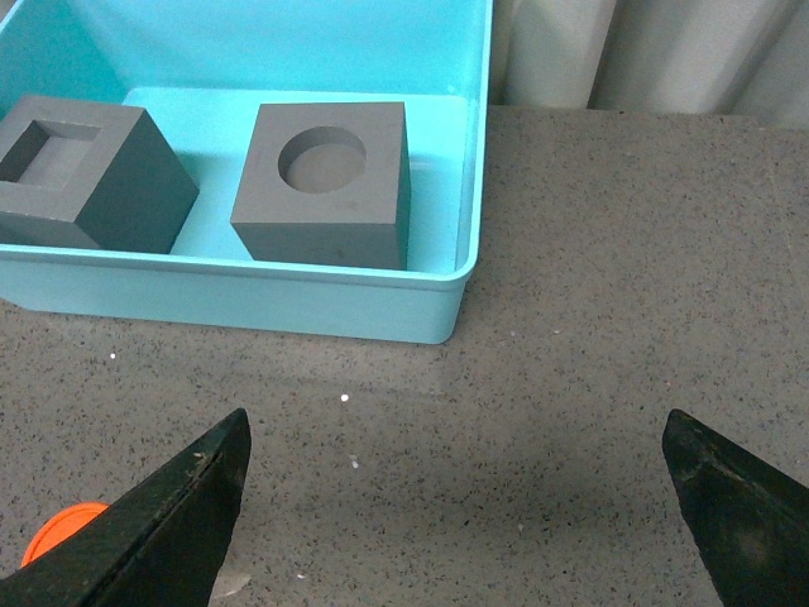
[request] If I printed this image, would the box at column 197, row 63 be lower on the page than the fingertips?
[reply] no
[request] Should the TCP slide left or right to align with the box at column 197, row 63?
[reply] left
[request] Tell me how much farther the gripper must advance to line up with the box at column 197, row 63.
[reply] about 38.0 centimeters
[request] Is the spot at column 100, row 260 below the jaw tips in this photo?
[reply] no
